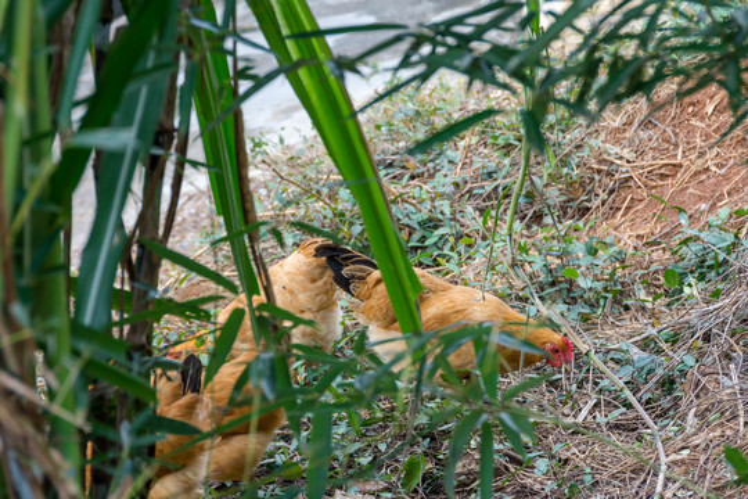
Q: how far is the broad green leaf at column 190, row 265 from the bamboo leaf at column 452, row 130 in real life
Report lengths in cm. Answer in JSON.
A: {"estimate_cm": 26.7}
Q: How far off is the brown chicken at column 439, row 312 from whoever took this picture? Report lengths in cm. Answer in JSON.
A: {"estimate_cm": 197.7}
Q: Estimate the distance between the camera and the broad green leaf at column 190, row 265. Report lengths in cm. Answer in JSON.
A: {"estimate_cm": 101.7}
